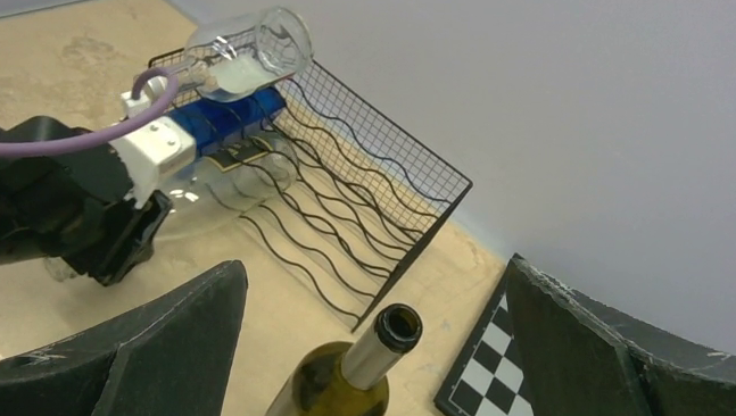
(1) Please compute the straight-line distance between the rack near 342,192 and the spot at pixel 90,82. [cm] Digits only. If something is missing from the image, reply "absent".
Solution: 39.3
